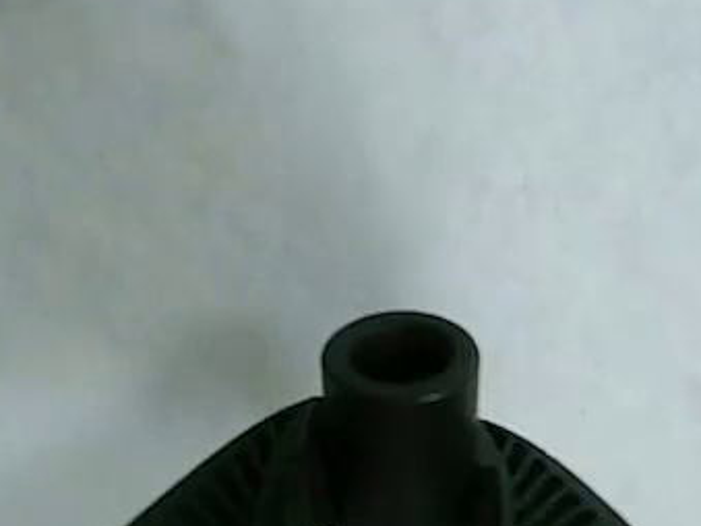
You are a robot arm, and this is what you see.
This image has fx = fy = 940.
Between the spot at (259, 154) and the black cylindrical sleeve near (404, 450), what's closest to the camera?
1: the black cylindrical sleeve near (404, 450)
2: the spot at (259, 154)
1
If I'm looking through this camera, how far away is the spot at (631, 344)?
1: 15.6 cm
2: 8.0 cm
1
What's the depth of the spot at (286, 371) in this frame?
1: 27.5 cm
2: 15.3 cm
2
